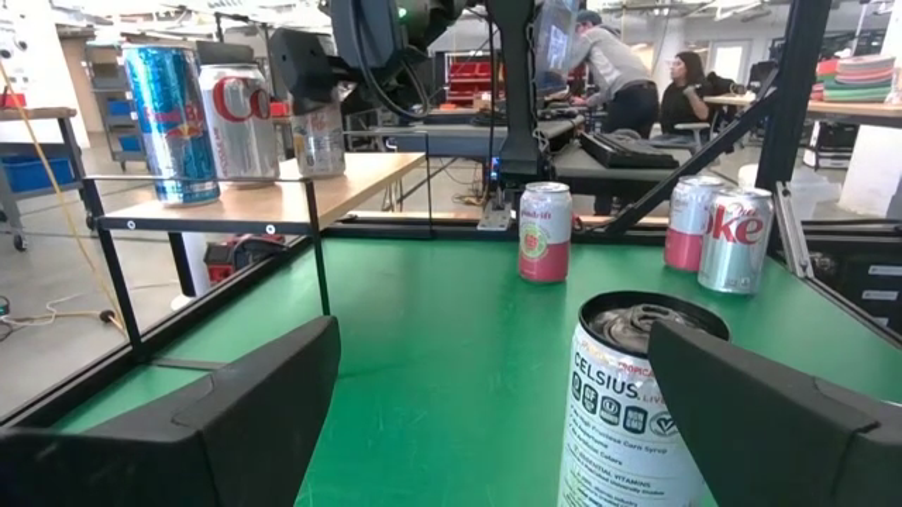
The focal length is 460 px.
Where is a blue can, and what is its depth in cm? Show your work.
Pixel: (161, 65)
Opposite edges: (158, 47), (185, 204)
Size in the image = sqrt((185 - 158)**2 + (204 - 47)**2) = 159 px
True size ~ 13.1 cm
Depth = focal length * true size / size in the image = 460 * 13.1 / 159 = 37.9 cm
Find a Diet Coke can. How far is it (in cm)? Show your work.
Pixel: (734, 251)
Opposite edges: (725, 292), (746, 189)
Size in the image = sqrt((746 - 725)**2 + (292 - 189)**2) = 105 px
True size ~ 12.3 cm
Depth = focal length * true size / size in the image = 460 * 12.3 / 105 = 53.9 cm
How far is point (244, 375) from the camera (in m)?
0.07
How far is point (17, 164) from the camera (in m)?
3.76
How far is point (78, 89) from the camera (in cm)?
454.4
